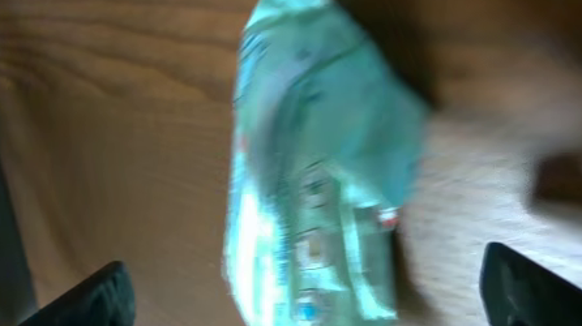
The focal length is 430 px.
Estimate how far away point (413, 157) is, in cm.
11.6
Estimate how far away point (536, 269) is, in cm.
7.9
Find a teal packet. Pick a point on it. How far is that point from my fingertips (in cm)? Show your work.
Where the fingertips would meet: pixel (294, 290), depth: about 9.5 cm
Teal packet: pixel (329, 116), depth: about 10.4 cm
Forward = object depth - fingertip depth = 10.4 - 9.5 = 0.9 cm
Right of the fingertips: about 0.9 cm
Down from the fingertips: about -3.9 cm
Distance = sqrt(forward^2 + right^2 + down^2) = sqrt(0.9^2 + 0.9^2 + (-3.9)^2) = 4.1 cm
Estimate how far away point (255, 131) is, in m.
0.107
